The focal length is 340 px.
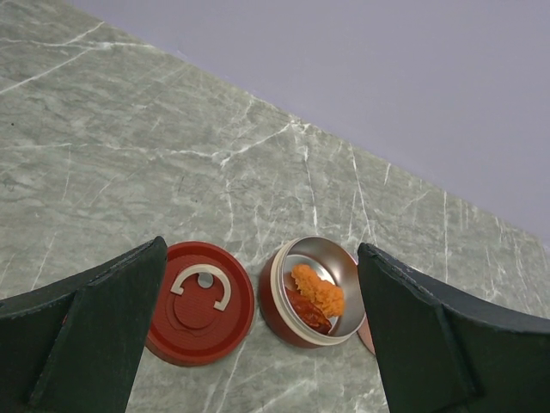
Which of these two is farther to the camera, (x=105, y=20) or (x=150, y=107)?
(x=105, y=20)

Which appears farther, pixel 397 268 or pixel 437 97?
pixel 437 97

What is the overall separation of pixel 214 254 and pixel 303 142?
0.263 meters

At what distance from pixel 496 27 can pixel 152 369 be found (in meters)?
0.561

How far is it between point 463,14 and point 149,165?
43.3 centimetres

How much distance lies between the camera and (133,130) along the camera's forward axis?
393mm

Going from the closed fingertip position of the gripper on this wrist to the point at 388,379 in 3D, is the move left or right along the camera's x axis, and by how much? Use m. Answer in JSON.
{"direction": "right", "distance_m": 0.044}

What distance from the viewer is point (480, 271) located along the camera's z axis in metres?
0.601

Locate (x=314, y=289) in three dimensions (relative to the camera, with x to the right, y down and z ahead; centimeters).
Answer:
(4.4, 8.8, 36.6)

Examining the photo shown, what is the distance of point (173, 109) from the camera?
43.7 centimetres

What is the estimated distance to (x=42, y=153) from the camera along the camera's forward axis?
329 millimetres

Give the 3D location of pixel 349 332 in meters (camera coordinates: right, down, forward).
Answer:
(0.078, 0.127, 0.344)

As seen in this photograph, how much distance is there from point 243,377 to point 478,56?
20.13 inches

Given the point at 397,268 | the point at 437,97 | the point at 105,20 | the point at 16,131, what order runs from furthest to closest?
the point at 437,97
the point at 105,20
the point at 16,131
the point at 397,268

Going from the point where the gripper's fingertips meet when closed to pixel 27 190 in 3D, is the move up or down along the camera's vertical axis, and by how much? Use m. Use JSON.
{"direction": "up", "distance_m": 0.034}

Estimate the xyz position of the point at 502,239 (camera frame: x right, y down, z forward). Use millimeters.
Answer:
(479, 65, 697)

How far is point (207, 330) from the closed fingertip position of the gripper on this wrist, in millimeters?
198

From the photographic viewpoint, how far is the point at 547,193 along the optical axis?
0.674m

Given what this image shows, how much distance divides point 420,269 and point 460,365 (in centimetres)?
49.8

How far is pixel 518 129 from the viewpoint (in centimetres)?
55.8

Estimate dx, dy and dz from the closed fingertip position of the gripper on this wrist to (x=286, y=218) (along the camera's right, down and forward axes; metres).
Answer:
(0.023, -0.004, 0.291)

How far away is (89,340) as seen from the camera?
90mm

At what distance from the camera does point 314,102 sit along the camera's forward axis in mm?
546

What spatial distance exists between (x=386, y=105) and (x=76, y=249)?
481 mm

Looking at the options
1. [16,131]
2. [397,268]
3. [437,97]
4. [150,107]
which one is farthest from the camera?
[437,97]

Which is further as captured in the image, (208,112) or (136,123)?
(208,112)

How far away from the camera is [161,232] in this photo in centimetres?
34.9
